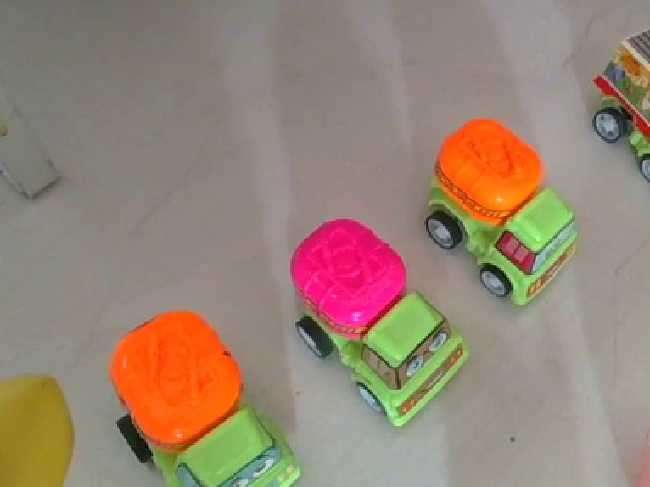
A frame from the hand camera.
(1) I need to line up with the orange-topped car located at (194, 425). How far sideways?
a) right: 2 inches b) left: 2 inches
Solution: b) left: 2 inches
(2) In the wrist-mounted camera's picture, how far above or below the tool's aim does the orange-topped car located at (194, 425) appear?
a) down: 2 inches b) up: 2 inches
Solution: a) down: 2 inches
(3) How far ahead of your fingertips is the magenta-topped car located at (372, 314), counting only the way the gripper faces? A rough figure will do.
Solution: 3 inches
(4) How far is the orange-topped car located at (194, 425) from where the picture was taken?
a) 4 inches b) 14 inches c) 6 inches d) 9 inches
Solution: c) 6 inches
